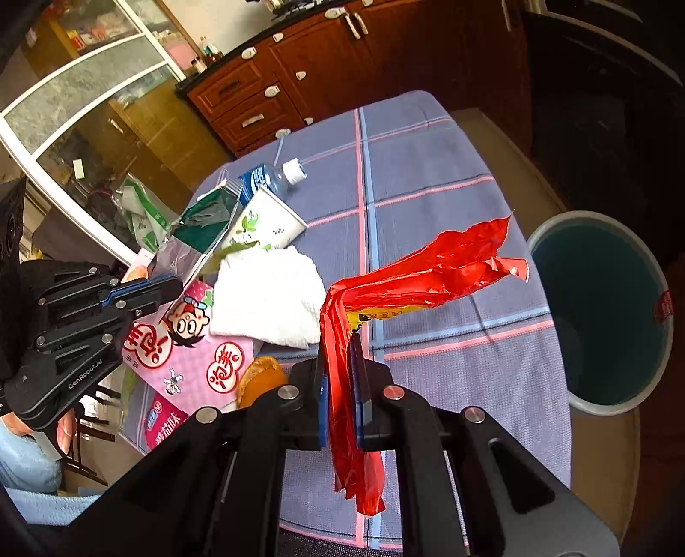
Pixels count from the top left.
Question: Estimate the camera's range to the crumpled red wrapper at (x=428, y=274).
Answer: 13.3 centimetres

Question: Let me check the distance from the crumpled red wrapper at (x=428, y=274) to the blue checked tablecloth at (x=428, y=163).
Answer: 21.2 centimetres

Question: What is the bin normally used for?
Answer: It is used for holding rubbish.

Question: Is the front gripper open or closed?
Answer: Closed on a red wrapper

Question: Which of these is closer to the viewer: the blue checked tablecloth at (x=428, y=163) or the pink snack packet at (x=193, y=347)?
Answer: The pink snack packet

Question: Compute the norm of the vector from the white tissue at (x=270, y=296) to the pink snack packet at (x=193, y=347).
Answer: 8.6 centimetres

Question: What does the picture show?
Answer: Robot grippers are at a cloth-covered table with wrappers, a cup, a bottle and a crumpled white tissue, with a bin beside it.

